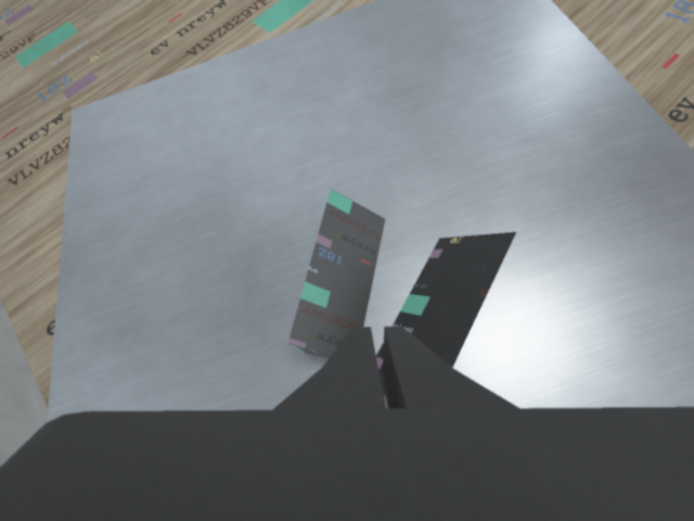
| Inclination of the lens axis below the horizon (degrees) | 64 degrees |
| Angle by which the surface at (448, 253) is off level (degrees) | 45 degrees |
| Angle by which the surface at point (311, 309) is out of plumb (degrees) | 46 degrees |
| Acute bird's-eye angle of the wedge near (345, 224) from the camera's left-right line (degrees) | 78 degrees |
